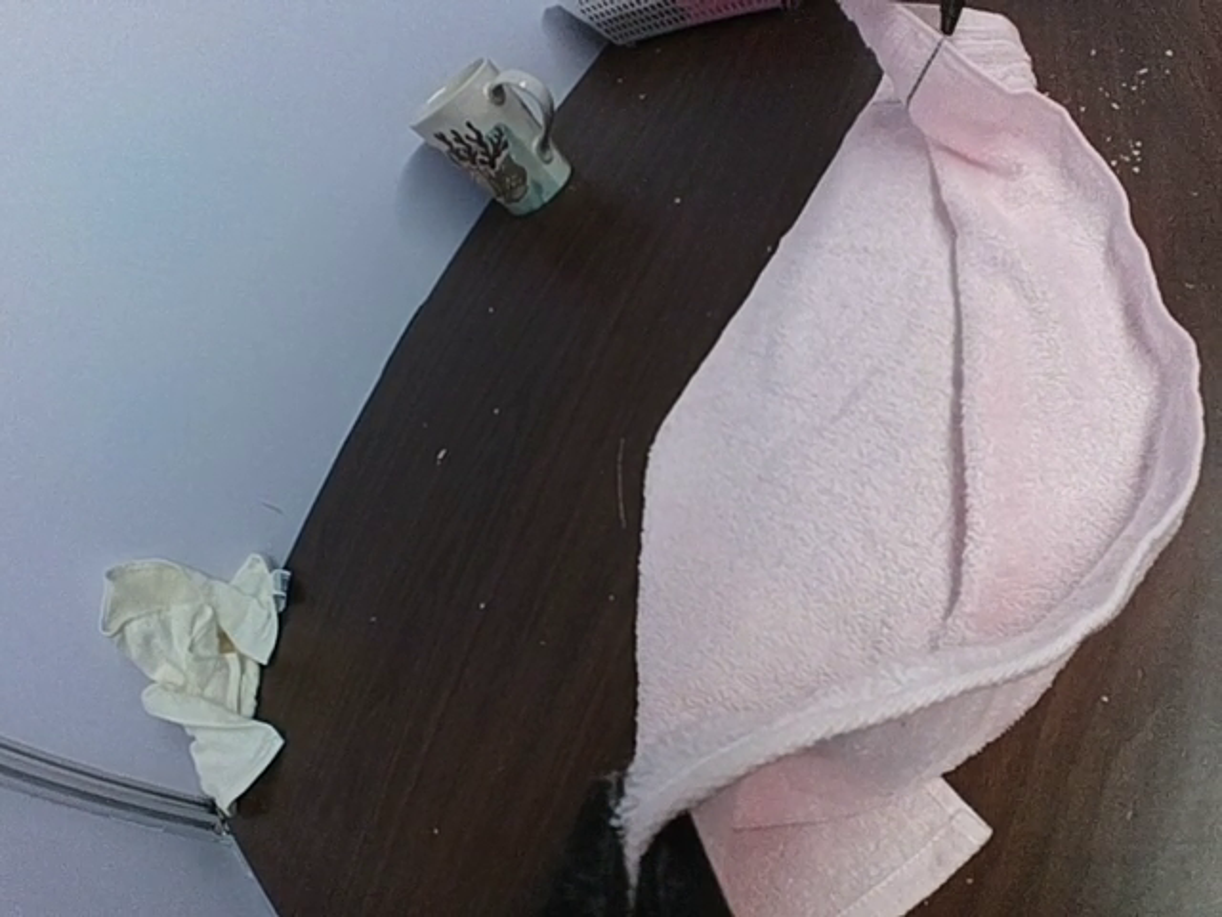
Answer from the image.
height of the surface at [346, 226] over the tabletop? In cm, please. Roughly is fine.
11
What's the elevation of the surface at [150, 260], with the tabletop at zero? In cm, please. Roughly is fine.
25
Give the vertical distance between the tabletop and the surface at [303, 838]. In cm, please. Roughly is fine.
0
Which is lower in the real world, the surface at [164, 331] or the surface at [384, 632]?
surface at [384, 632]
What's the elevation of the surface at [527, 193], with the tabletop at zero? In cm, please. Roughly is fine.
2
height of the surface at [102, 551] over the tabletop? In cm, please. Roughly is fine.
16
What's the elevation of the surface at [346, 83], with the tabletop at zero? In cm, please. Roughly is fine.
20
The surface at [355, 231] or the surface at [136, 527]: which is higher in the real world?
surface at [136, 527]
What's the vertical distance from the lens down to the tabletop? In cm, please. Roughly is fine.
24
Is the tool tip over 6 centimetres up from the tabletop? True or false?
true
